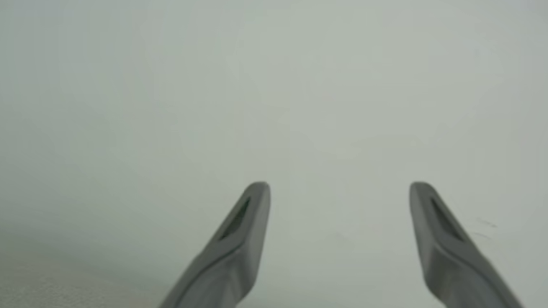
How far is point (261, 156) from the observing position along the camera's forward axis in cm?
52.1

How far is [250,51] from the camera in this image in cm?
48.5

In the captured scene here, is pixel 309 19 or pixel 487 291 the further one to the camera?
pixel 309 19

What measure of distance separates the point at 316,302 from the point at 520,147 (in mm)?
404

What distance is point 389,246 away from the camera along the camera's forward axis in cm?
52.9

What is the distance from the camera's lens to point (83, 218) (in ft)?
1.928

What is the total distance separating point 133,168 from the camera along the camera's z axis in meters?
0.553

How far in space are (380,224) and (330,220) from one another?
7.9 centimetres

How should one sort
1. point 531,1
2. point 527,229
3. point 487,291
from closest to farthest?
1. point 487,291
2. point 531,1
3. point 527,229

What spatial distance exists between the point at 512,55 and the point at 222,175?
17.23 inches

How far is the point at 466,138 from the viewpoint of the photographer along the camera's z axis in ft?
1.535

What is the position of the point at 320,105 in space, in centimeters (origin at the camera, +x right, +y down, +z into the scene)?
(6.4, -6.8, 48.9)

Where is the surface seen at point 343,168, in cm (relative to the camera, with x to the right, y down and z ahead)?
(10.2, 1.9, 50.7)

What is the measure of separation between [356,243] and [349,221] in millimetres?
41

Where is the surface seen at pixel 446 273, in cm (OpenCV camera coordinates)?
(3.9, 2.8, 7.4)

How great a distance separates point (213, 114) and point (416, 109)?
284 mm

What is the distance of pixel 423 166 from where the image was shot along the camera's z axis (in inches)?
19.22

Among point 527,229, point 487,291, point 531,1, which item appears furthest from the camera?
point 527,229

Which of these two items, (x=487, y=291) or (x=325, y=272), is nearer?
(x=487, y=291)

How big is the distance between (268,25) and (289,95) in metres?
0.092

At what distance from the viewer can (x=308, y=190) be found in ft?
1.721

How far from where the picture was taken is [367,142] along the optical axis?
0.492m
